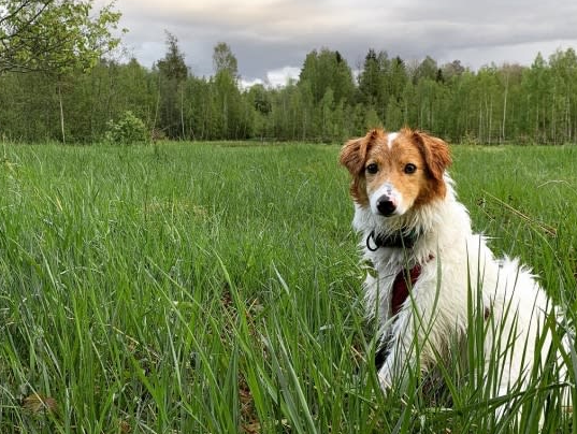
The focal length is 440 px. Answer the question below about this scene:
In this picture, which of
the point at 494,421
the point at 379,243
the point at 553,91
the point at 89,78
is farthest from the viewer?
the point at 553,91

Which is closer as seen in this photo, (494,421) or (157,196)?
(494,421)

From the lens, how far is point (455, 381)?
6.11 feet

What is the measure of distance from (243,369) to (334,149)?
1297cm

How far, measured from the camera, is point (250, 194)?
6.13 metres

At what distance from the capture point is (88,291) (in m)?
2.00

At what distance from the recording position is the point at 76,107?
38.7 m

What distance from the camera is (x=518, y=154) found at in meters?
13.0

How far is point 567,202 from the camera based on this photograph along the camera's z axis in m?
4.80

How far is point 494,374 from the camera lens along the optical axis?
54.5 inches

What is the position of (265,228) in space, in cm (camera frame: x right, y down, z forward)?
(-22, 10, 420)

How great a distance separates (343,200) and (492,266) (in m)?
3.57

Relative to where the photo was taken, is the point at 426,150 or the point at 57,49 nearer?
the point at 426,150

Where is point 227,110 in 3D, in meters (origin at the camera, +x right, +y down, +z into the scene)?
(-8.66, -14.97, 60.84)

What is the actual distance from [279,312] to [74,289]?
99cm

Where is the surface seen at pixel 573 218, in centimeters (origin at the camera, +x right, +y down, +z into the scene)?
(225, 0, 379)

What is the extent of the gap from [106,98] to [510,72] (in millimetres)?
73027

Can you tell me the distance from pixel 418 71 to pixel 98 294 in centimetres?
8440

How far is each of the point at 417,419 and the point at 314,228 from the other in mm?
3265

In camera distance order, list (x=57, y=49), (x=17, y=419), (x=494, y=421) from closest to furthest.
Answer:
(x=494, y=421), (x=17, y=419), (x=57, y=49)

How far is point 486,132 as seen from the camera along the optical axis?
62725 millimetres

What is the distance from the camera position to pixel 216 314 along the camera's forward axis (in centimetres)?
221

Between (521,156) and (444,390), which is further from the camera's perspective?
(521,156)
